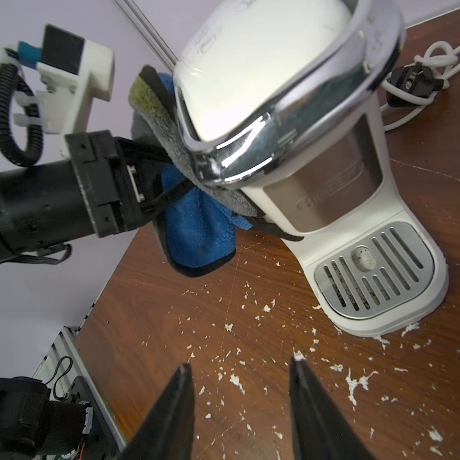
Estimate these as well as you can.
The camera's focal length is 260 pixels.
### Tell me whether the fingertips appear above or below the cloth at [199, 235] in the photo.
below

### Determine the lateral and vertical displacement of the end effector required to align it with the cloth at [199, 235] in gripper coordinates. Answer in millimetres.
31 mm left, then 21 mm down

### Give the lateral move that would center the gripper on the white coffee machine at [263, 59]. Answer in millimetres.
14 mm right

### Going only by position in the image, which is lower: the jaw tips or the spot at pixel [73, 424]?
the spot at pixel [73, 424]

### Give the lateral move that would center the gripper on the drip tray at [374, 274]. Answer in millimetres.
135 mm right

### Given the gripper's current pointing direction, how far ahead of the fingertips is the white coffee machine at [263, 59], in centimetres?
8.1 cm

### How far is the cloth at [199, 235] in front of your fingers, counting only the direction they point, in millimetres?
148 mm

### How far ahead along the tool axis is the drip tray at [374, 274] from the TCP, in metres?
0.142 m

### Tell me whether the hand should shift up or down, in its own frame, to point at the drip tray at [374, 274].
down

